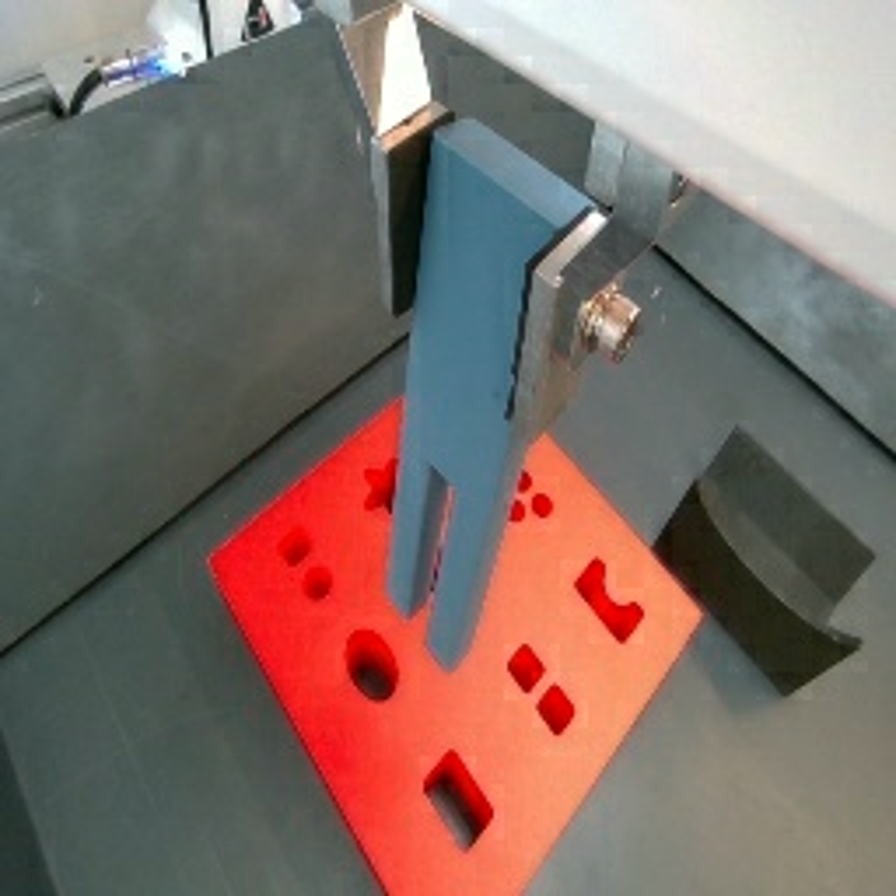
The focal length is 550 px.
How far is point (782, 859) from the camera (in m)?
0.334
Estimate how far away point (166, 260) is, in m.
0.382
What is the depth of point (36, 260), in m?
0.336
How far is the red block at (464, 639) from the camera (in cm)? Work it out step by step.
True size ≈ 22.4 cm
Edge pixels: (315, 764), (614, 515)
Apparent size = sqrt((614 - 315)^2 + (764 - 515)^2) = 389 px
Depth = focal length * true size / apparent size = 550 * 22.4 / 389 = 31.7 cm
